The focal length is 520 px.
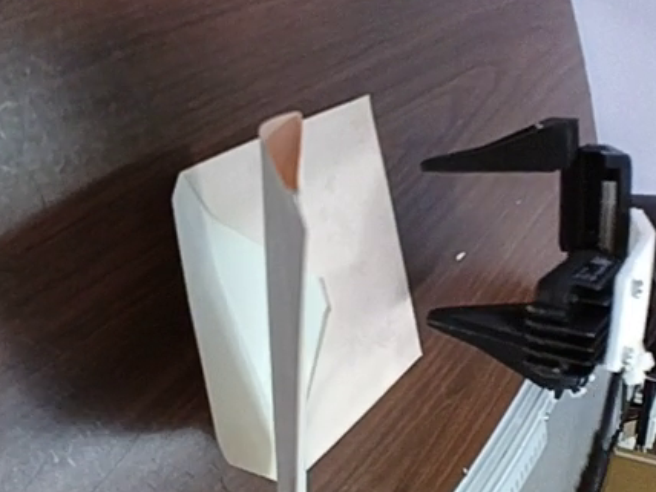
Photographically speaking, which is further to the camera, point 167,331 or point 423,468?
point 423,468

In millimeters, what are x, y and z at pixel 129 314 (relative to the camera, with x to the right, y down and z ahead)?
(-72, 25, 177)

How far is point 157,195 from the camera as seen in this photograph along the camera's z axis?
0.182 metres

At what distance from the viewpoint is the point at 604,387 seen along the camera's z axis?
2.345 ft

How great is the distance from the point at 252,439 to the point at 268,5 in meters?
0.195

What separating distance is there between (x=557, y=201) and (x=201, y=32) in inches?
15.63

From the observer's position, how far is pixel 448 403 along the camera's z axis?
351 millimetres

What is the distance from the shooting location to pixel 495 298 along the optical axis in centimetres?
38.7

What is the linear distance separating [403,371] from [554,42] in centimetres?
36.7

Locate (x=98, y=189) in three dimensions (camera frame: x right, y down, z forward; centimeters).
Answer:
(-7.9, -2.0, 16.5)

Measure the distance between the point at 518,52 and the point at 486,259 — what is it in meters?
0.179

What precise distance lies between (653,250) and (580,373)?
68 mm

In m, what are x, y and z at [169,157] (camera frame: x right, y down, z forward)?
(-0.059, -0.033, 0.184)

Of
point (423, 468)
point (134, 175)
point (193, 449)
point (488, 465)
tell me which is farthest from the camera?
point (488, 465)

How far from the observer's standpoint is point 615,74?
531mm

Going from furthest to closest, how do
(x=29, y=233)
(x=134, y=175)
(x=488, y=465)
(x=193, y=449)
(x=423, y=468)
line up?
1. (x=488, y=465)
2. (x=423, y=468)
3. (x=193, y=449)
4. (x=134, y=175)
5. (x=29, y=233)

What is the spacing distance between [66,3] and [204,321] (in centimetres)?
13.2

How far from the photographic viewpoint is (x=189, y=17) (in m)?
0.183

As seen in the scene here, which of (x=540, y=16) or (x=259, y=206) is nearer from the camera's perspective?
(x=259, y=206)

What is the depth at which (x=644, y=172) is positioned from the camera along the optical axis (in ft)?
1.904

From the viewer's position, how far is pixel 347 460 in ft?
0.902

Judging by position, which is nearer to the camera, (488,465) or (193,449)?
(193,449)

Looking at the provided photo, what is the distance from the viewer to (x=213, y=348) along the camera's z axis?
0.205 m
